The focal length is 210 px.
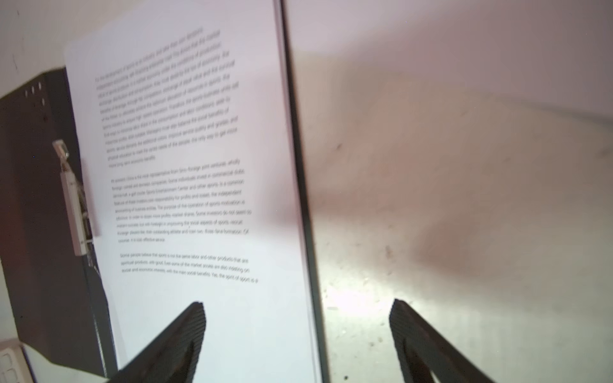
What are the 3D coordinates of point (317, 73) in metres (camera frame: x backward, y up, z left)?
(-0.123, 0.063, -0.013)

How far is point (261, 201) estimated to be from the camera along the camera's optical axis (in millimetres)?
144

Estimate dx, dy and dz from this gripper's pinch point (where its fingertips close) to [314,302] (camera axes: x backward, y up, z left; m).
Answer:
(-0.045, -0.018, -0.014)

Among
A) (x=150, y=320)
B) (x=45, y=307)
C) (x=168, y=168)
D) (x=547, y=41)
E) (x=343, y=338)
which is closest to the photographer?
(x=547, y=41)

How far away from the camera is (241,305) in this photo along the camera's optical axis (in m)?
0.16

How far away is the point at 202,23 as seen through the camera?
0.479 ft

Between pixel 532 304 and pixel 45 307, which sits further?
pixel 45 307

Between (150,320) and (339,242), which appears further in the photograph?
(150,320)

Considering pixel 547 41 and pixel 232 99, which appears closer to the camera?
pixel 547 41

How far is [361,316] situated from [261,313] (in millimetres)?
70

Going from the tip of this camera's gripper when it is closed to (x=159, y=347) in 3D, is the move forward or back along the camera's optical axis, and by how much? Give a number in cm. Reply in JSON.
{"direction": "back", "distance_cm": 2.6}

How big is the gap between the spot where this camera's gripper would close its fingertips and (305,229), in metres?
0.05

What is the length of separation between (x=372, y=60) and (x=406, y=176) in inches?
2.38

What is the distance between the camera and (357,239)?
0.412ft

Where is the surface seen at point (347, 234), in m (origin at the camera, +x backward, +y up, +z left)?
(-0.127, -0.024, -0.031)

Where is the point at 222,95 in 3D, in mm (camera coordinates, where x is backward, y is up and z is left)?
(-146, 61, 49)

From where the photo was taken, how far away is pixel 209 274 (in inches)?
6.65

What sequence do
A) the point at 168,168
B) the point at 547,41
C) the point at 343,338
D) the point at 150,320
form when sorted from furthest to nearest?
the point at 150,320 → the point at 168,168 → the point at 343,338 → the point at 547,41

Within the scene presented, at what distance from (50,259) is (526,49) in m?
0.45

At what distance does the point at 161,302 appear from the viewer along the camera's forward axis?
7.61 inches

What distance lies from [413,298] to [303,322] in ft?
0.23

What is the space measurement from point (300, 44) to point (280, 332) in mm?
176

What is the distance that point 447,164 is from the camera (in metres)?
0.11

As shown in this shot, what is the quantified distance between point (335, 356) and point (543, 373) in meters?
0.10

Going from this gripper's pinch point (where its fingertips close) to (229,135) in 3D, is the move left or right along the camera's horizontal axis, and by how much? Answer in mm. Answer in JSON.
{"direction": "left", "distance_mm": 44}

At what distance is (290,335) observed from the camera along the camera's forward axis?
0.15 metres

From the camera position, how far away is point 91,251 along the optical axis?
222 millimetres
